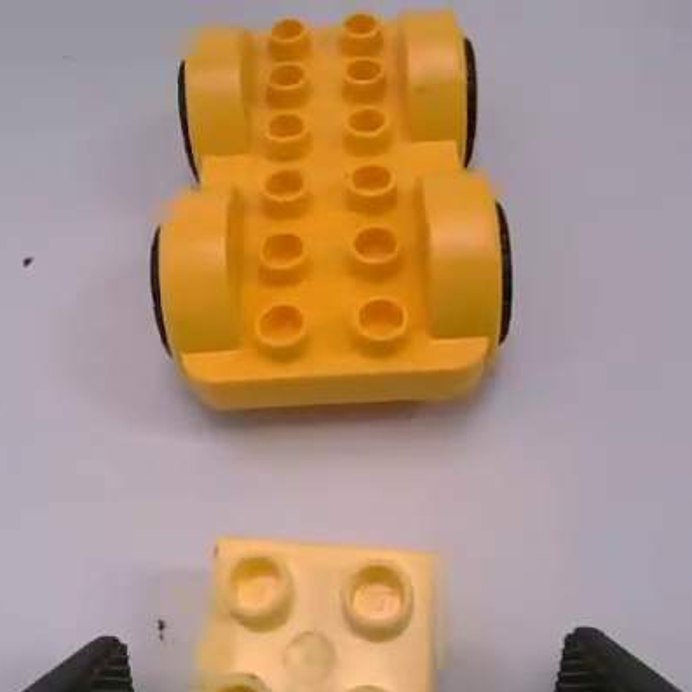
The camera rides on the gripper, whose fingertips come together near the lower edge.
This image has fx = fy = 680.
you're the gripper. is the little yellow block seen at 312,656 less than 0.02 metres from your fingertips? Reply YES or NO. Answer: YES.
